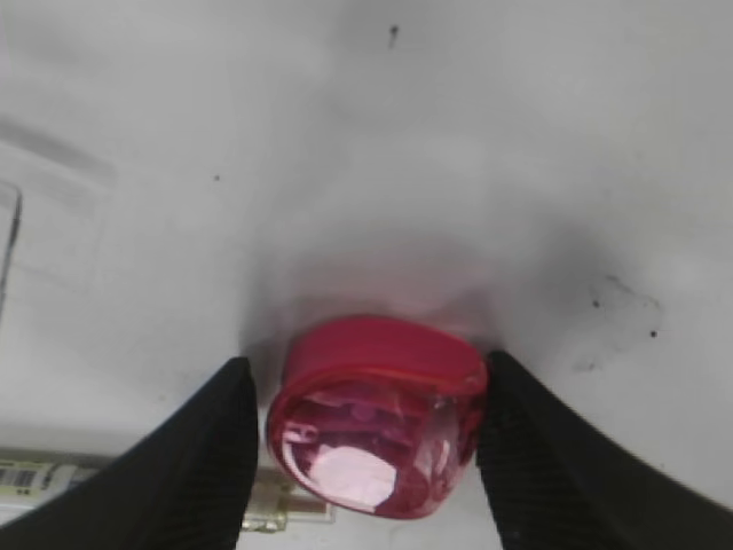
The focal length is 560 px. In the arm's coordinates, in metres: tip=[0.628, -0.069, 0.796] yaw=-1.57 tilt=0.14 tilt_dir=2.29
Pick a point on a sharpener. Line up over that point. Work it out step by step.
Sharpener: pixel (372, 418)
Where the gripper would land: (363, 371)
Offset right in the image ~ 0.003 m
Offset up in the image ~ 0.004 m
Image right, in the arm's axes = (cos(yaw), sin(yaw)) = (cos(-1.57), sin(-1.57)) = (0.001, -1.000)
Image up, in the arm's axes = (-sin(yaw), cos(yaw)) = (1.000, 0.001)
Move = offset right * image right + offset up * image up = 0.003 * (0.001, -1.000) + 0.004 * (1.000, 0.001) = (0.004, -0.003) m
Target = tip + move = (0.628, -0.069) + (0.004, -0.003) = (0.632, -0.072) m
Length of the move = sqrt(0.004**2 + (-0.003)**2) = 0.005 m
Lined up to begin with (within 0.02 m)? 0.005 < 0.02, so yes
